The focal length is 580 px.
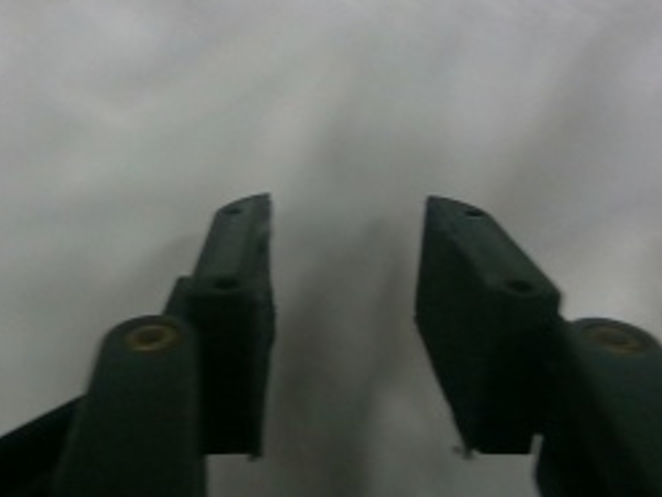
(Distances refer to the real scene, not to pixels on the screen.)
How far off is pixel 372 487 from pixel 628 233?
97mm

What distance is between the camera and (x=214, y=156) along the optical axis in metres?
0.173

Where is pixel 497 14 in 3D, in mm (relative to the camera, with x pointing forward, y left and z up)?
(179, -51, 72)

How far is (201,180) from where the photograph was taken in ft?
0.561

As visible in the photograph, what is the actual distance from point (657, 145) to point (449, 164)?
5.8cm

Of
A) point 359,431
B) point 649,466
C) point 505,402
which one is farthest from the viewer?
point 359,431

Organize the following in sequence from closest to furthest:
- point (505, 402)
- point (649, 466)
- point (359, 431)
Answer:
point (649, 466), point (505, 402), point (359, 431)

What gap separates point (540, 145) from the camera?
6.72 inches

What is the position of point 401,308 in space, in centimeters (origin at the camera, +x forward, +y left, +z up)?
(16.0, -1.9, -1.6)

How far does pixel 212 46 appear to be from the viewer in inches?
7.01

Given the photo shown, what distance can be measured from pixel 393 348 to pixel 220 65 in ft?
0.329

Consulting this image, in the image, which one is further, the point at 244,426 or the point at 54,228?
the point at 54,228

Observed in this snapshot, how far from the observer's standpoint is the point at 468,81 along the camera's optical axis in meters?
0.176

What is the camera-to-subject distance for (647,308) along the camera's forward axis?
0.157 metres

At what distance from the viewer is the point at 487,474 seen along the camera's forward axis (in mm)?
142

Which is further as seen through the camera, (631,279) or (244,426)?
(631,279)

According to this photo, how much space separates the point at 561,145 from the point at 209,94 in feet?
0.347

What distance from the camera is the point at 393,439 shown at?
148mm

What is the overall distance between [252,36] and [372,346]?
3.99 inches

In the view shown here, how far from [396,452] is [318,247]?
0.190 ft

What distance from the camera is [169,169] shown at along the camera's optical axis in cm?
17.2

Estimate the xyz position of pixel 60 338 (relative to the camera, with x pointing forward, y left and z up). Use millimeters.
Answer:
(154, 74, -24)

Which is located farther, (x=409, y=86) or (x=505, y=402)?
(x=409, y=86)
